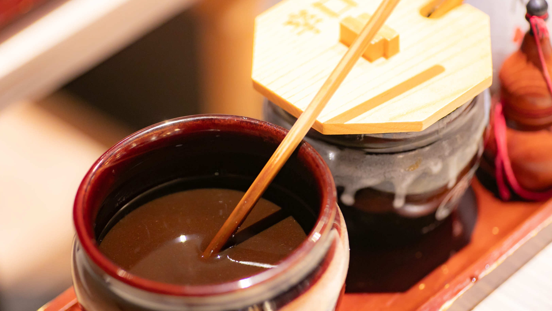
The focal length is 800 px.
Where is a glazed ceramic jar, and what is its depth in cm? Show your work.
Pixel: (401, 172)
Edge pixels: (336, 183), (480, 157)
Apparent span = √((480 - 336)² + (183 - 157)²) = 146 px
Actual span ≈ 7.5 cm
Depth = focal length · actual span / apparent span = 800 · 7.5 / 146 = 41.1 cm
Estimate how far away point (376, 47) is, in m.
0.418
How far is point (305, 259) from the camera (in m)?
0.313
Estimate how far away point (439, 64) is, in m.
0.416
